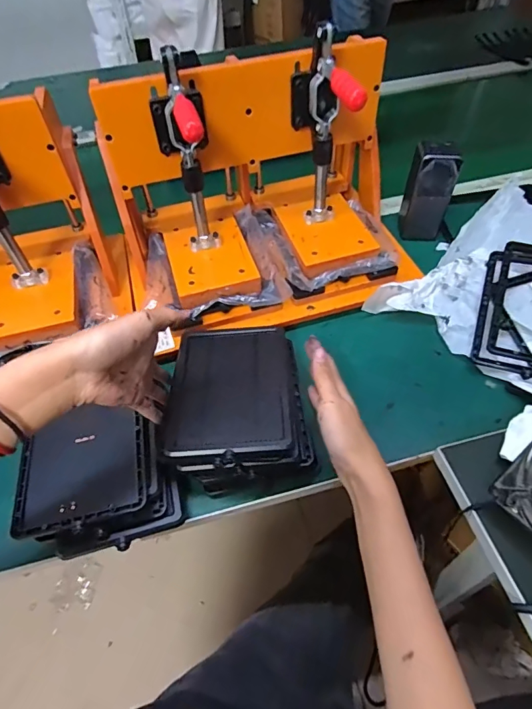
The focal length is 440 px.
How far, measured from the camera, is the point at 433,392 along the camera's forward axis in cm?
49.9

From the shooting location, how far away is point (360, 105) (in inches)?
16.21

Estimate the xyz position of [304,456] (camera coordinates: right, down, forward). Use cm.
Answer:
(3.8, 9.9, 42.3)

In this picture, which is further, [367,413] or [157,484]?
[367,413]

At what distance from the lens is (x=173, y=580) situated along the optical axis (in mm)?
1079

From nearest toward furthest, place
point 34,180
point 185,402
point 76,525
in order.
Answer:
point 76,525, point 185,402, point 34,180

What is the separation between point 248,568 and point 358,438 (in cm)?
81.4

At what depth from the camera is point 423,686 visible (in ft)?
0.957

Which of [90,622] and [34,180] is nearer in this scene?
[34,180]

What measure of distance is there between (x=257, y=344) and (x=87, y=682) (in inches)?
37.93

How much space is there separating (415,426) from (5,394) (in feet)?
1.258

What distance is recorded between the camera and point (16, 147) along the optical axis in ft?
1.515

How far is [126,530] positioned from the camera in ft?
1.309

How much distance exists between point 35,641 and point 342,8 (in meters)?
2.365

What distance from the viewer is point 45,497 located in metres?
0.403

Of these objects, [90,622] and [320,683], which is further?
[90,622]

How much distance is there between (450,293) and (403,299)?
0.064 meters

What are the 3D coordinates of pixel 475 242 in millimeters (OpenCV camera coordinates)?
(303, -162, 633)

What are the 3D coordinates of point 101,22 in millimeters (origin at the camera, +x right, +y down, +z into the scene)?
(-791, -1597, 2105)

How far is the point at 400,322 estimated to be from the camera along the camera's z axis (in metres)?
0.559

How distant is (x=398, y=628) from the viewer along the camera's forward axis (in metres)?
0.316

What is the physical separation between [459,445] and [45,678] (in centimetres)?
107.7

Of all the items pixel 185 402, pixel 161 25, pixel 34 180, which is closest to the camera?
pixel 185 402
